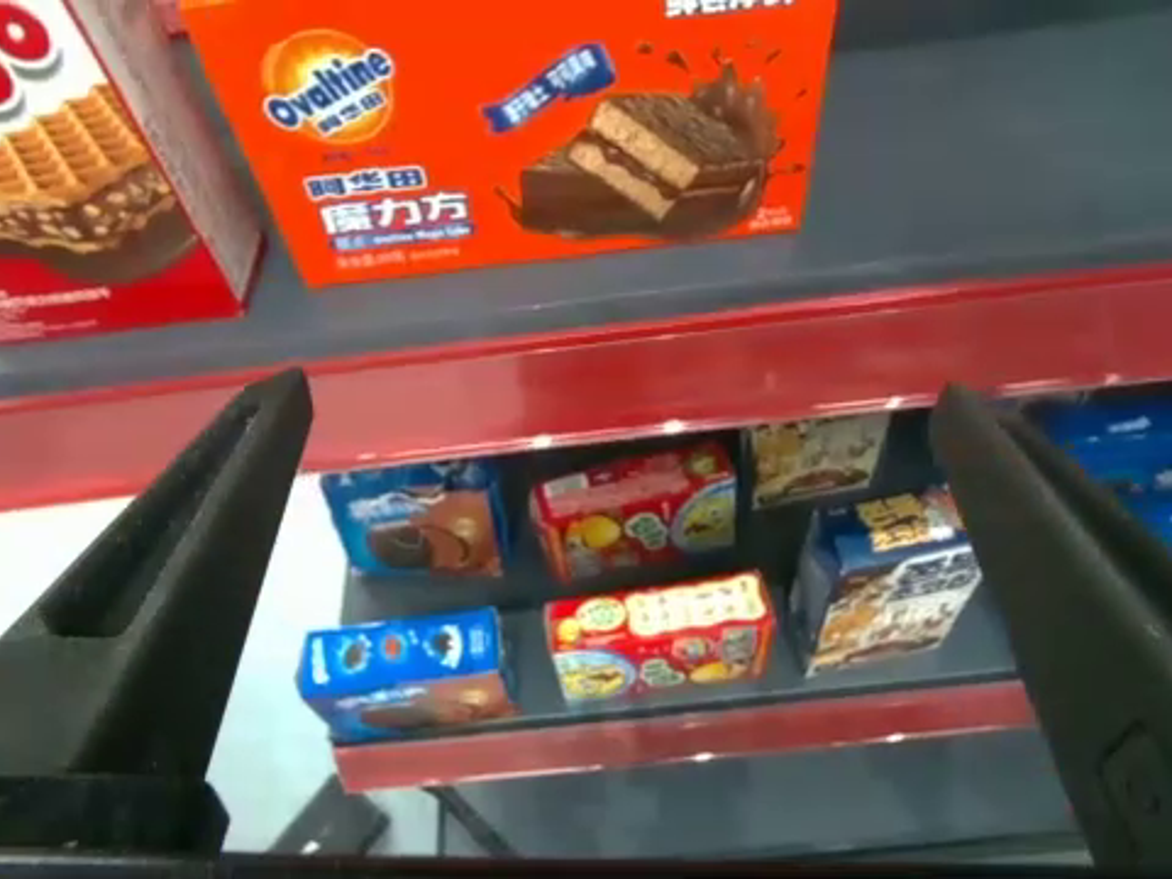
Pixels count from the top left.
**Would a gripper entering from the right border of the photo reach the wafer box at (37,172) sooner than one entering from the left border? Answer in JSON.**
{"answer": "no"}

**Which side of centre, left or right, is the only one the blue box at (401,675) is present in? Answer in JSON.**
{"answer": "left"}

